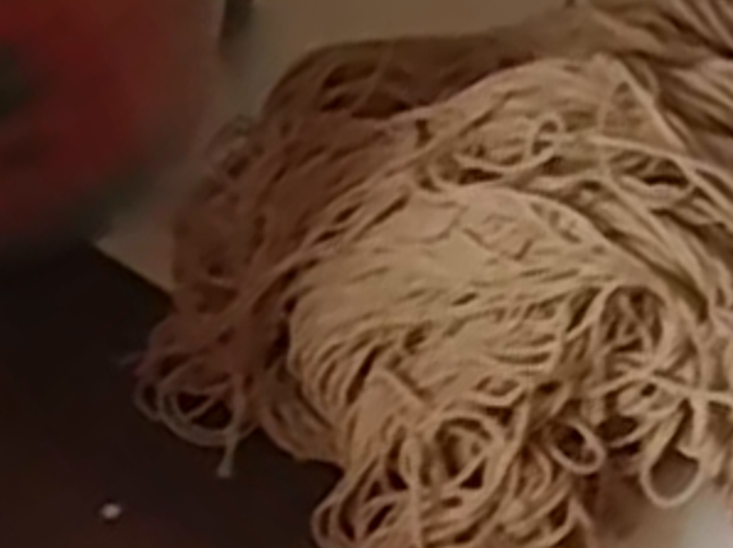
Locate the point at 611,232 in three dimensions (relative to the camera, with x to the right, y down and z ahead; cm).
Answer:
(7.0, -1.2, 48.5)

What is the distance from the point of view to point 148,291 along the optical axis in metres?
0.610

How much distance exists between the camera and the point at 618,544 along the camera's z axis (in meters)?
0.513

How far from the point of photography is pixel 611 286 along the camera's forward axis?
48.4 cm

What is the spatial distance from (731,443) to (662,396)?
0.087 ft

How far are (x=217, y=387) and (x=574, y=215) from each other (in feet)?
0.449

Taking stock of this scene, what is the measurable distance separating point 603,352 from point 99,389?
6.93 inches

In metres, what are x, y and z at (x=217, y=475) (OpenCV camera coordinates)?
(-0.046, 0.063, 0.534)

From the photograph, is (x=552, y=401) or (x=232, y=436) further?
(x=232, y=436)

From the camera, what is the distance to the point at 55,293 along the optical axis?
1.998ft

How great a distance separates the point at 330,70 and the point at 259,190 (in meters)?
0.054

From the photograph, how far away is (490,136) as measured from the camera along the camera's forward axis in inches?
20.90

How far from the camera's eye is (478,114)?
0.532 metres

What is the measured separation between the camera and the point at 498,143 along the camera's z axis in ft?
1.739

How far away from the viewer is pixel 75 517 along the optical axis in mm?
530

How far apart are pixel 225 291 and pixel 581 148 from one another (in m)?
0.124

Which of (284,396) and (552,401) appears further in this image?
(284,396)

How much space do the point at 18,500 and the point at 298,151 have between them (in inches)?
5.60

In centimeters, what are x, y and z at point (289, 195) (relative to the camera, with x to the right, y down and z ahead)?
(-2.5, -2.5, 54.8)

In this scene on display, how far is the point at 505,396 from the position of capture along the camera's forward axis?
480 millimetres
